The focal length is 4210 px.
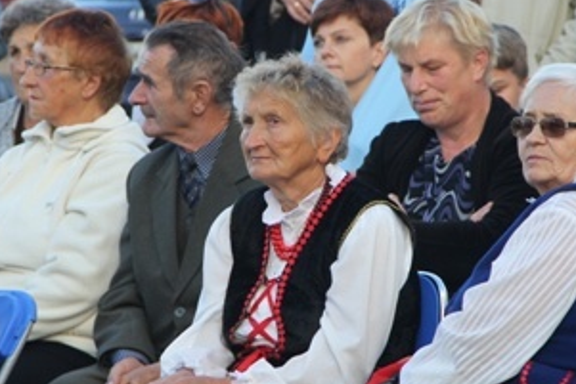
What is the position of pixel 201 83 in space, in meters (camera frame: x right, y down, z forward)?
(-0.28, -0.36, 13.75)

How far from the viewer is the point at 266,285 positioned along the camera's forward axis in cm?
1213

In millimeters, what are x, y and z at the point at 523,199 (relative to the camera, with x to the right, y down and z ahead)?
(707, 23, 12662)

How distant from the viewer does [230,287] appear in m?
12.3

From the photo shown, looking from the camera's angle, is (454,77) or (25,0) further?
(25,0)

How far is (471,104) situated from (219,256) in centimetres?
118

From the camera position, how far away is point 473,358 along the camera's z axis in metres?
10.6

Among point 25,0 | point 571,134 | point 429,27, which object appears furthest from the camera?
point 25,0

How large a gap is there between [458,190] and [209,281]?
97 centimetres

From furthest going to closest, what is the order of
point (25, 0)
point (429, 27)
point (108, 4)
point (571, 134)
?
point (108, 4) → point (25, 0) → point (429, 27) → point (571, 134)

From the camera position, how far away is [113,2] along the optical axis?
23199 millimetres

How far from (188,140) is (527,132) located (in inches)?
105

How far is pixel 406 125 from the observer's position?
13.6 meters

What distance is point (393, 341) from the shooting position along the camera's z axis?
12.0 meters

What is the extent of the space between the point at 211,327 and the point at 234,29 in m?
3.53

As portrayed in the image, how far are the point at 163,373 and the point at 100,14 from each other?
8.75 ft

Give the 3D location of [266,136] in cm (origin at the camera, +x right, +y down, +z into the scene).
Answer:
(-6, -16, 1216)

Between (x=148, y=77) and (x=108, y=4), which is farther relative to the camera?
(x=108, y=4)

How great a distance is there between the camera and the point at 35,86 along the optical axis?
1441 centimetres

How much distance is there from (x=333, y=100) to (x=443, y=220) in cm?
66

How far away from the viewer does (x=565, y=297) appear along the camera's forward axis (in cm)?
1044

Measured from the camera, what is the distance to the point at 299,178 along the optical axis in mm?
12158

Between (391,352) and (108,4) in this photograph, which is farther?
(108,4)
